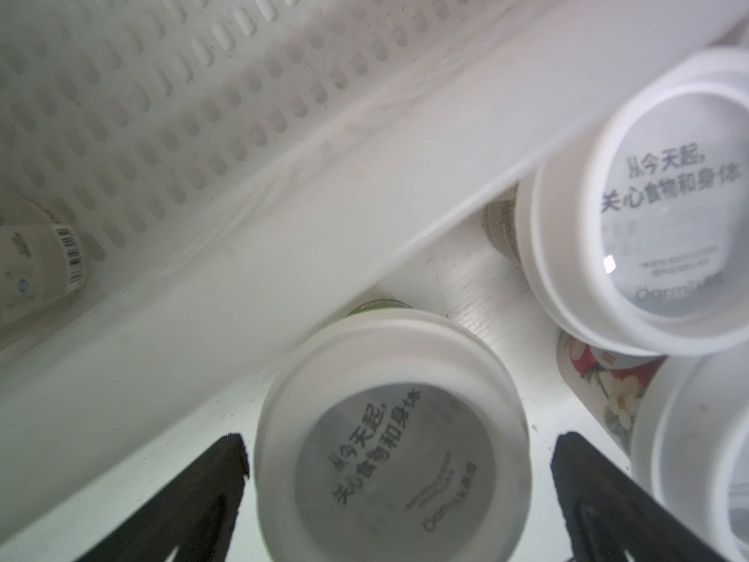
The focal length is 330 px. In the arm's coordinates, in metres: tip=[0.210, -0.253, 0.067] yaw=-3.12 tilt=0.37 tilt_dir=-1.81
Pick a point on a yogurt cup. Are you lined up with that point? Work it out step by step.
Yogurt cup: at (393, 453)
Spot straight below the gripper: (402, 448)
Gap right in the picture ≈ -0.003 m
Gap up in the picture ≈ 0.004 m
Picture right, in the arm's axes = (cos(yaw), sin(yaw)) = (cos(-3.12), sin(-3.12)) = (-1.000, -0.022)
Picture up, in the arm's axes = (-sin(yaw), cos(yaw)) = (0.022, -1.000)
Move = gap right × picture right + gap up × picture up = -0.003 × (-1.000, -0.022) + 0.004 × (0.022, -1.000) = (0.003, -0.004) m
Target = tip + move = (0.210, -0.253) + (0.003, -0.004) = (0.213, -0.257) m
Distance to move = √(0.003² + (-0.004)²) = 0.005 m
Lined up (within 0.02 m)? 0.005 < 0.02, so yes
